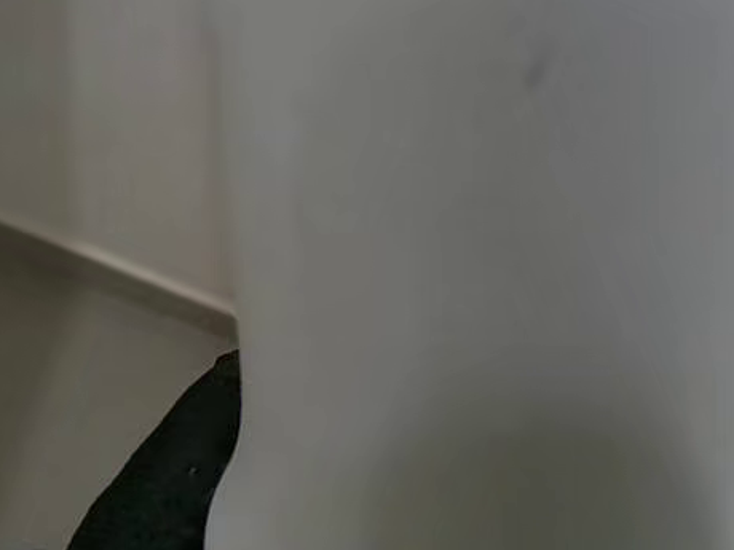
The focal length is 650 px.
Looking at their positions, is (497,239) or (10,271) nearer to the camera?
(497,239)

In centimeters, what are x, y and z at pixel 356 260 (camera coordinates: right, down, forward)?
(-0.1, -0.1, 6.5)

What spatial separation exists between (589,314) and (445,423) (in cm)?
1.8

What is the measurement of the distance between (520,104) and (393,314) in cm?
2.5

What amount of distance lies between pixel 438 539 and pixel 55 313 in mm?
926

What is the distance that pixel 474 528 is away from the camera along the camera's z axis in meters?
0.062

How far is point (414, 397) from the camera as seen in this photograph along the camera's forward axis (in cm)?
6.5

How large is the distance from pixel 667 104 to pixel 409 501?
0.153 feet

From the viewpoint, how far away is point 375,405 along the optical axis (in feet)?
0.218

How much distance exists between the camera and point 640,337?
0.209 ft

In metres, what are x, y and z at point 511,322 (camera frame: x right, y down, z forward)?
(0.014, 0.005, 0.064)

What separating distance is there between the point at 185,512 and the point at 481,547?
29 mm

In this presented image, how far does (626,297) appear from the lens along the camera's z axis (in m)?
0.063

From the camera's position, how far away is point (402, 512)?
2.49 inches

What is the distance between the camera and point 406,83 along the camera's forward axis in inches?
2.64

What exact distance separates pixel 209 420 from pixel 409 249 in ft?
0.096

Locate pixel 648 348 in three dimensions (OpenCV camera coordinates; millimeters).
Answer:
(28, 7, 64)

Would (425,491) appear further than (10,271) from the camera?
No

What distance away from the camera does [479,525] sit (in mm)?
62

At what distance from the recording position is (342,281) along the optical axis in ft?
0.213
